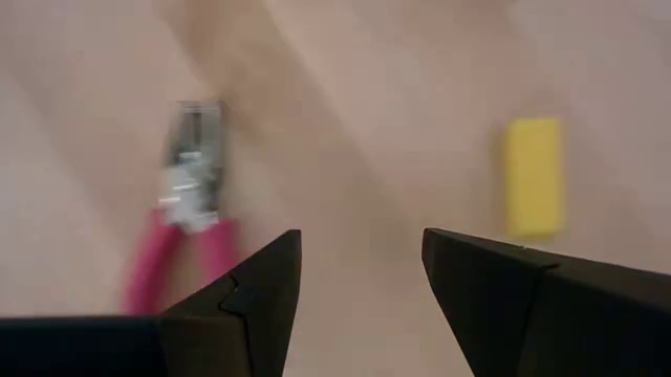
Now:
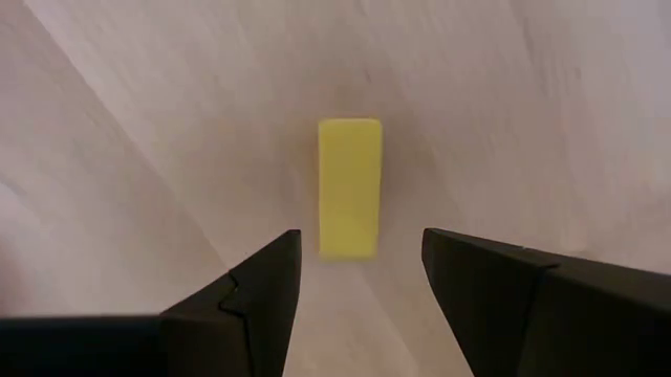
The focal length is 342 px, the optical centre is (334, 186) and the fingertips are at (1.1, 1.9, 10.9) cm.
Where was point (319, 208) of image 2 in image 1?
[506, 193]
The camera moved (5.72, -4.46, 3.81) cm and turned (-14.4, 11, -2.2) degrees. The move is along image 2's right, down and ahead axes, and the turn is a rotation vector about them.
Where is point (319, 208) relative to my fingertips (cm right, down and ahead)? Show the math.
Same point in image 1: (506, 193)
Lens distortion: small
Corrected for the turn = (506, 193) rotated by (14.4, -11, 2.2) degrees = (434, 113)
Shift in x = 434 - 319 = 115 px
Pixels from centre = 434 - 334 = 100 px
Depth = (focal length × move right - pixels from centre × move ahead) / shift = (342 × 5.72 - 100 × 3.81) / 115 = (1956.24 - 381) / 115 = 1575.24 / 115 = 13.7 cm
Right of the camera = (x - centre x) × depth / focal length = (319 - 334) × 13.7 / 342 = -0.6 cm
Down from the camera = (y - centre y) × depth / focal length = (208 - 186) × 13.7 / 342 = 0.9 cm
From the fingertips = (right, down, depth) - fingertips = (-0.6, 0.9, 13.7) - (1.1, 1.9, 10.9) = (-1.7, -1.0, 2.8) cm
Between the fingers? no
